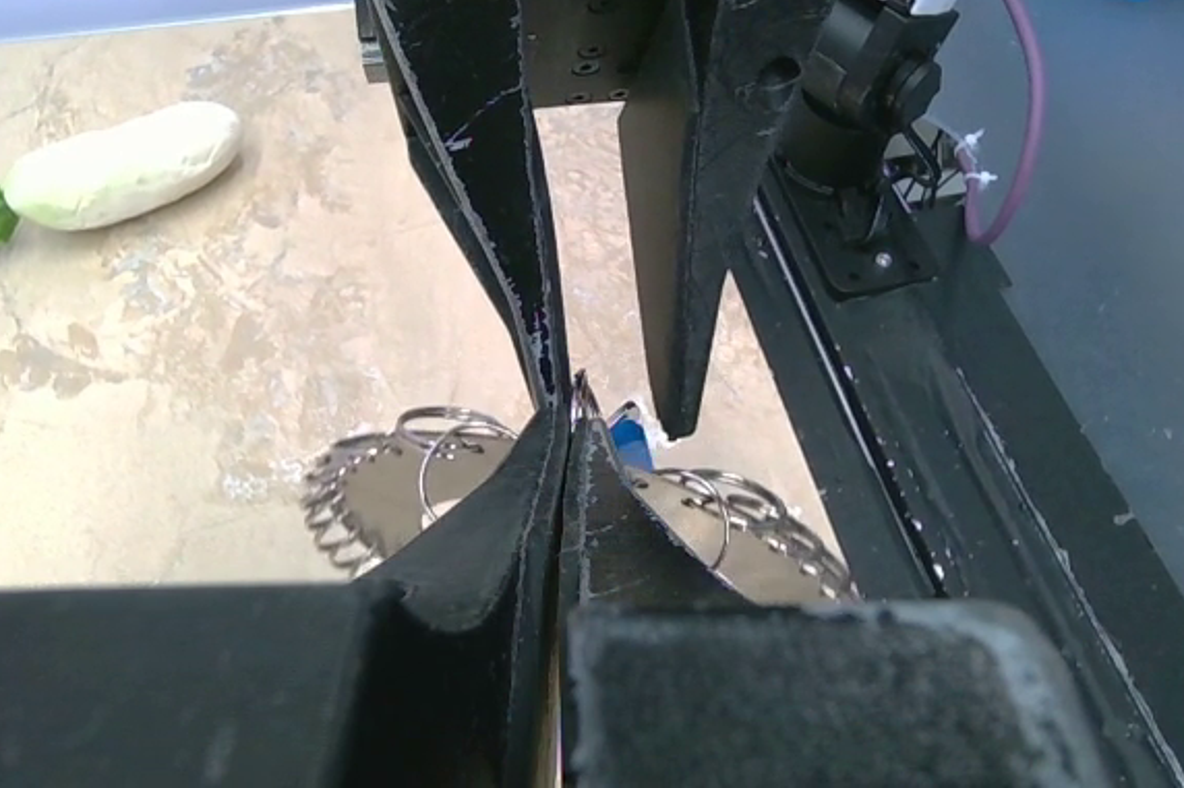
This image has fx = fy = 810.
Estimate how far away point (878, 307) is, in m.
0.476
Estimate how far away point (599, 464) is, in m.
0.114
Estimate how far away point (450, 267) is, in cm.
48.2
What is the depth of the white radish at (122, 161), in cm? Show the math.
True span ≈ 5.1 cm
Edges: (111, 128), (140, 214)
Span in pixels = √((140 - 111)² + (214 - 128)²) = 91 px
Depth = focal length × true span / span in pixels = 810 × 5.1 / 91 = 45.4 cm
